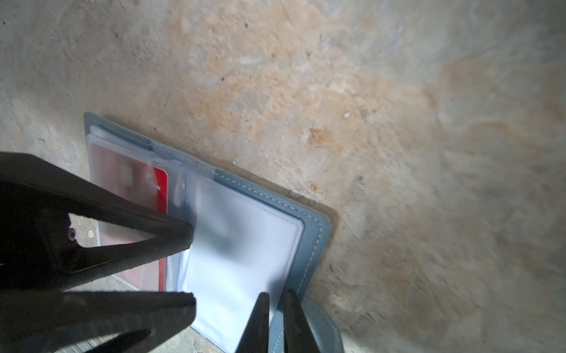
**What's farther from the viewpoint: pixel [381, 131] or the red credit card at pixel [161, 189]? Tell me briefly.**
The red credit card at pixel [161, 189] is farther.

**Pixel [429, 150] — depth? Round it. Tell me briefly.**
The camera is 7 centimetres from pixel [429, 150].

**What's the distance to pixel [396, 230] from the camera position? Round it. Tell me briefly.**
Estimated at 7 centimetres.

**Pixel [257, 97] — depth? Round it. Tell me briefly.**
The depth is 8 centimetres.

**Please compute the straight-line distance between the red credit card at pixel [161, 189] and pixel [298, 104]. Round it. Tell me briefly.**
I get 8 centimetres.

**From the camera, how far is pixel [298, 104]? Round it. Tell me briefly.**
8 centimetres, roughly.

